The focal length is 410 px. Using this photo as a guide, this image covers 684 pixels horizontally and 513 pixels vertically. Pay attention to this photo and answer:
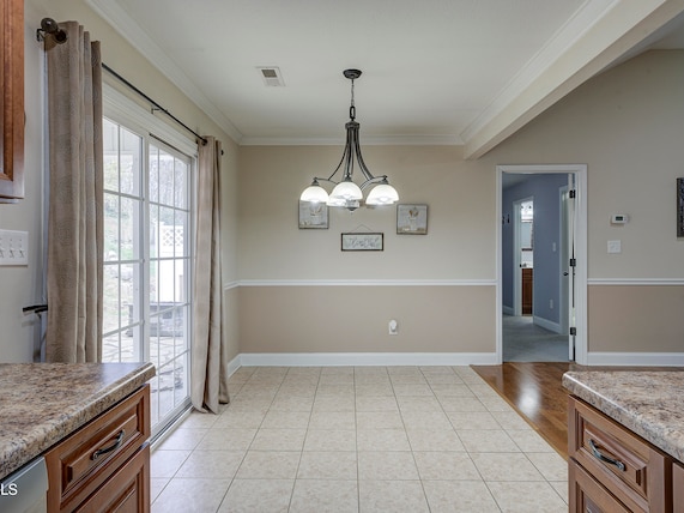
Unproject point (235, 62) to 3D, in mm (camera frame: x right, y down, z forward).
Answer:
(-711, -1290, 2723)

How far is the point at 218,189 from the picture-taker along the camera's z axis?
3373mm

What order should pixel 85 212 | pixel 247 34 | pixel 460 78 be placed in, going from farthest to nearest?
pixel 460 78 > pixel 247 34 > pixel 85 212

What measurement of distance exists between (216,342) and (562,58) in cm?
308

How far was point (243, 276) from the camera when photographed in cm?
452

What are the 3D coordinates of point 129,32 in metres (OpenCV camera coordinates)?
(-1.14, -1.20, 2.19)

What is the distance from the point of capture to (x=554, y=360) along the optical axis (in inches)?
184

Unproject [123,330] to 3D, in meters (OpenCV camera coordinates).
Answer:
(-1.22, 0.41, 2.27)

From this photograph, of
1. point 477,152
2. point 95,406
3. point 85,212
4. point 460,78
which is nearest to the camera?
point 95,406

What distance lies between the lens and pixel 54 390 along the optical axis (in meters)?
1.02

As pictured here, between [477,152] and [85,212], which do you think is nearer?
[85,212]

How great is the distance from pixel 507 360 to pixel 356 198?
3.10 metres

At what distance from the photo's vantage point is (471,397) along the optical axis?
138 inches

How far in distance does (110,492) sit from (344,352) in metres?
3.58

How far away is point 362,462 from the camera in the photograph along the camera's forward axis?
2.44 m

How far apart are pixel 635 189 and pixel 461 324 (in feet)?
7.52

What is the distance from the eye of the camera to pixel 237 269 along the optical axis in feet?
14.7

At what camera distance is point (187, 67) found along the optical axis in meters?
2.77

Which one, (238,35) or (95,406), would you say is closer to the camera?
(95,406)

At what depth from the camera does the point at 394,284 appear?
4.52 meters

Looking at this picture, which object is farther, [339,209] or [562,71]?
[339,209]

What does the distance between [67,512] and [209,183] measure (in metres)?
2.61

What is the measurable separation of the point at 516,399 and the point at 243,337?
279cm
